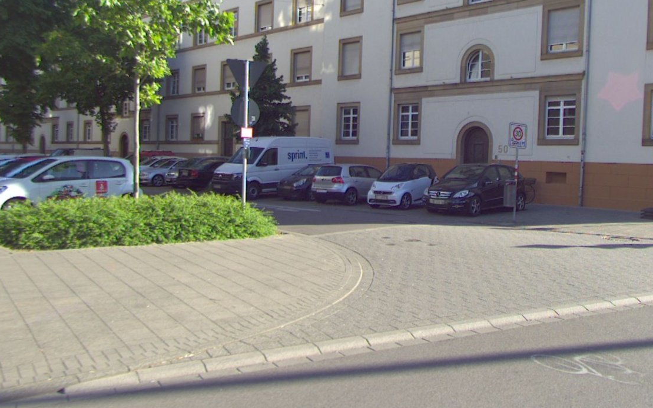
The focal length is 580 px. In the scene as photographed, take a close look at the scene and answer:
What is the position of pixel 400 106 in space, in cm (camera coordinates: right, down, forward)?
(347, -438, 2707)

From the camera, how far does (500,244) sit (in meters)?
11.1

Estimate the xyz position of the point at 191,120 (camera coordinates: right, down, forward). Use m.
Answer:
(-9.24, -5.57, 40.51)

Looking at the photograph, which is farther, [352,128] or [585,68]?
[352,128]

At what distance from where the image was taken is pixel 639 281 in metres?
8.02

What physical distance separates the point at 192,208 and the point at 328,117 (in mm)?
19740

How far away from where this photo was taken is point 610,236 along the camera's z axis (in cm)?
1293

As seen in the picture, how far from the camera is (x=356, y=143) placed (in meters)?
28.9

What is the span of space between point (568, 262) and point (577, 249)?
5.56 feet

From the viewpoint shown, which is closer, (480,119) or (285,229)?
(285,229)

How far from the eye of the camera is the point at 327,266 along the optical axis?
8554 millimetres

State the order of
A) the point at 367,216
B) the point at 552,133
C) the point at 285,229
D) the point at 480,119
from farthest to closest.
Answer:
the point at 480,119
the point at 552,133
the point at 367,216
the point at 285,229

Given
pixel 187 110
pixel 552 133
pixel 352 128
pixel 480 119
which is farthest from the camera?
pixel 187 110

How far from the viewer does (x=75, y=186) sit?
43.6 ft

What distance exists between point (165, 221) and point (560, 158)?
1601cm

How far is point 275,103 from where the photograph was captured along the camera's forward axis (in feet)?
94.1

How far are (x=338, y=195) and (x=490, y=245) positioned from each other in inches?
419

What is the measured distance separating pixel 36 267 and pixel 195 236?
331 centimetres

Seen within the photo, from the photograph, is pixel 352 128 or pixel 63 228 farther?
pixel 352 128

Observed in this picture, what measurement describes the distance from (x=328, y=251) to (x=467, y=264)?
232 centimetres

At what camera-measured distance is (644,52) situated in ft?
62.7

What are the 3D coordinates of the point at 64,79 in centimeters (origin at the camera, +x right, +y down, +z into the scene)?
(-1630, -752, 3704)

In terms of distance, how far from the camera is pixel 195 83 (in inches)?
1589
